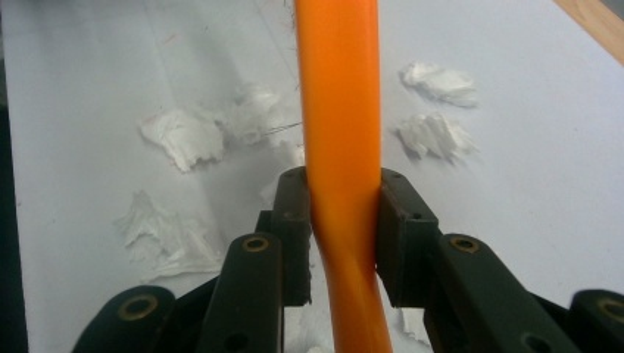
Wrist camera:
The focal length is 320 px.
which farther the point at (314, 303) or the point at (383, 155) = point at (383, 155)
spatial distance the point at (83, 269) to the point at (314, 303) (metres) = 0.134
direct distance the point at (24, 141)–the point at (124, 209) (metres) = 0.088
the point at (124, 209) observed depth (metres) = 0.198
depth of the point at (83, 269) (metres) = 0.181
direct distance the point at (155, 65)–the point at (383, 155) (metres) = 0.189
